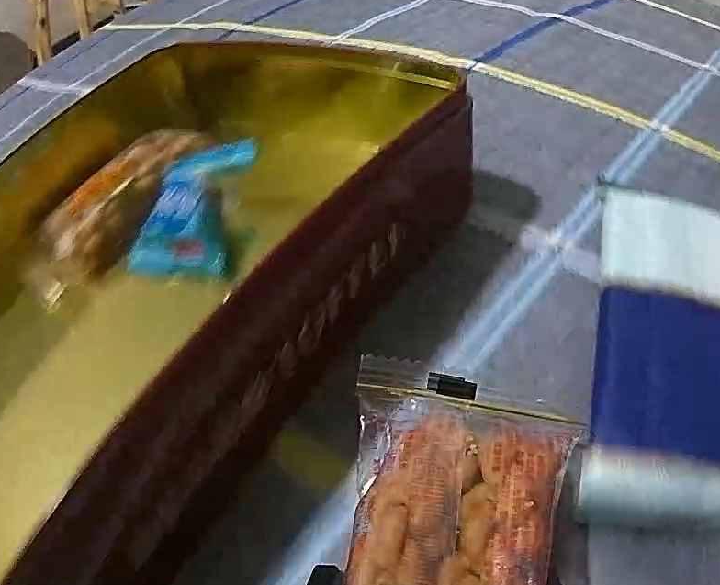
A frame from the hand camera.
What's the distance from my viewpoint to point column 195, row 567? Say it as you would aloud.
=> Thirteen centimetres
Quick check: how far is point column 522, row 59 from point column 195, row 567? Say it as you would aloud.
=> Thirty centimetres
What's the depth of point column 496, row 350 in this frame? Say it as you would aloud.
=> Sixteen centimetres
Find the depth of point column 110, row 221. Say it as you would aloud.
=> Twenty-two centimetres
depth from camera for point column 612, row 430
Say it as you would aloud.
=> Twelve centimetres
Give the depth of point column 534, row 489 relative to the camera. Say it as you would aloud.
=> Eleven centimetres
